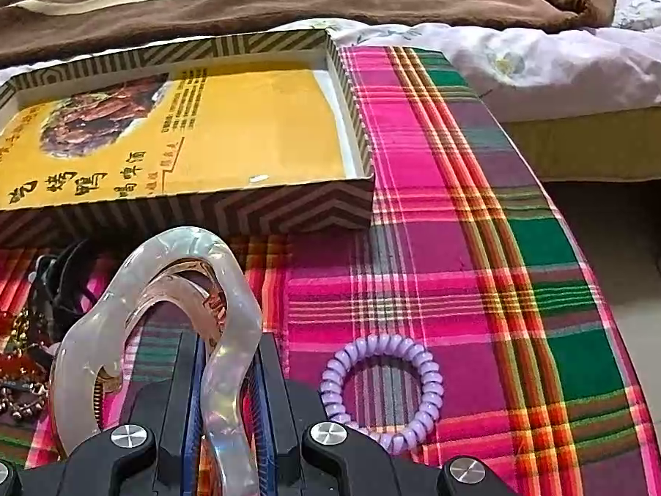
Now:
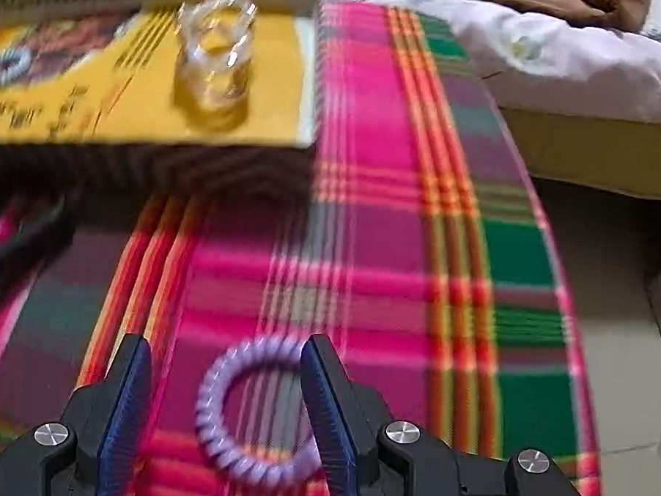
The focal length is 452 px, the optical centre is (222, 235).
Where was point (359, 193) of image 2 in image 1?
[406, 214]
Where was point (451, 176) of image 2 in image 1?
[475, 189]
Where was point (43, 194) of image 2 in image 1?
[126, 250]
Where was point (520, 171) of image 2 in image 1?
[532, 177]
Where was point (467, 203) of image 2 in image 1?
[494, 209]
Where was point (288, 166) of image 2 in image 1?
[351, 199]
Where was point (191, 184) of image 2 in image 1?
[267, 226]
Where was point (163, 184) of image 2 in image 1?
[243, 228]
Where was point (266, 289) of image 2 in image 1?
[352, 301]
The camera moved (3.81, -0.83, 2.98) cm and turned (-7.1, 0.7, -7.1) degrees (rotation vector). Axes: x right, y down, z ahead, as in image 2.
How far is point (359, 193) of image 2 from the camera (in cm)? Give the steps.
In image 1: (406, 214)
Lens distortion: too large to triangulate
Depth ≈ 20.6 cm
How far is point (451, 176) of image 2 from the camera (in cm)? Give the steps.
In image 1: (475, 189)
Lens distortion: too large to triangulate
Depth ≈ 21.0 cm
